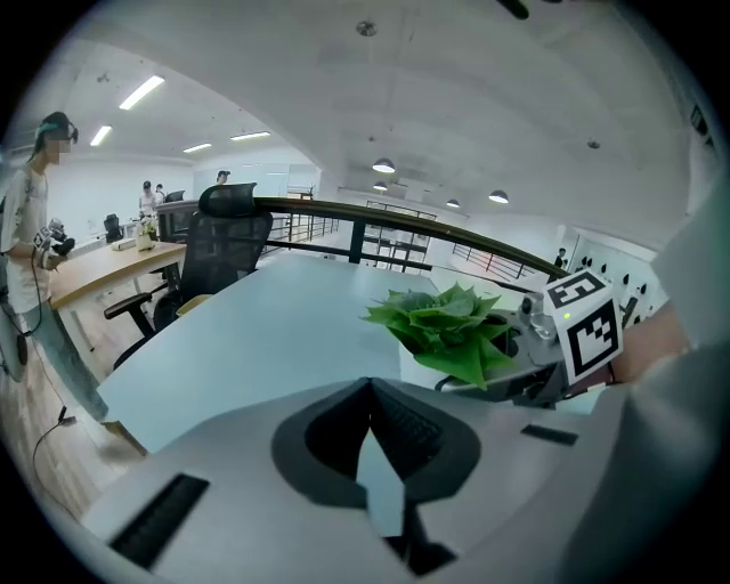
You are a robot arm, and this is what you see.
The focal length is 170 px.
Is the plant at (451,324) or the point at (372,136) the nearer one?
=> The closer one is the plant at (451,324).
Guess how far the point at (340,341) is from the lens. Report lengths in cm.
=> About 31 centimetres from the camera.
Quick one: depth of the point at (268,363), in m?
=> About 0.23 metres from the camera.
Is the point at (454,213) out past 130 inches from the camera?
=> Yes
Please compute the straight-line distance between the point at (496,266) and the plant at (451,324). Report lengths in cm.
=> Just about 641 centimetres.
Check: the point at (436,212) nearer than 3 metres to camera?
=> No
